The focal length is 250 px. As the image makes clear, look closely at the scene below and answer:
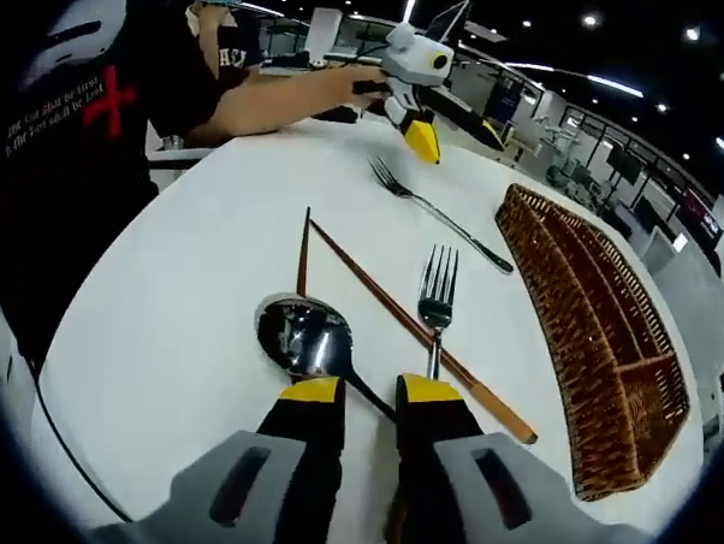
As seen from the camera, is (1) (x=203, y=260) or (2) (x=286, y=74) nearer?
(1) (x=203, y=260)

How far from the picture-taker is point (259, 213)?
204mm

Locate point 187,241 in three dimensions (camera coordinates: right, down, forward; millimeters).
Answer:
(-138, -23, 165)

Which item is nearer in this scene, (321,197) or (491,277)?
(491,277)

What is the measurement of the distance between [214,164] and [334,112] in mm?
291

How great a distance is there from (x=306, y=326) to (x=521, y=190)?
0.305m

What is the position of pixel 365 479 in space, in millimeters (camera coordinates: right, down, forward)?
(1, 98, 91)

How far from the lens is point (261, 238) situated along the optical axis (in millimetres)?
184

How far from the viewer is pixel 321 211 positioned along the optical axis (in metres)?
0.223

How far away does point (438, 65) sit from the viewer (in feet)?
0.720

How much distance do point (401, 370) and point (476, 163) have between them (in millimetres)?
490

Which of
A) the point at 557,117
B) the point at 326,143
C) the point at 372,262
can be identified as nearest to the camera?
the point at 372,262

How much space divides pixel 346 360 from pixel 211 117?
1.352ft

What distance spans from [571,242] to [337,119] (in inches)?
18.09

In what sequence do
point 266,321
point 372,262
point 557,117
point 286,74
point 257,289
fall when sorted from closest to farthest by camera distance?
point 266,321
point 257,289
point 372,262
point 286,74
point 557,117

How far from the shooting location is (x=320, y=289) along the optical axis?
0.165 m

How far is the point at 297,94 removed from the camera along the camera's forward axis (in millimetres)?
292

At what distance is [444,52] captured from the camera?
0.204m

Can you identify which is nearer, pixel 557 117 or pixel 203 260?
pixel 203 260

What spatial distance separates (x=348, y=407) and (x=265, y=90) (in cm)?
40.1

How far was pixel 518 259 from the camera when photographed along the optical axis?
0.749 ft

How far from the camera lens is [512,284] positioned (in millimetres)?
210

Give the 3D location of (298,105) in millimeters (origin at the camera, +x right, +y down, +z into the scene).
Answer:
(-93, -240, 303)
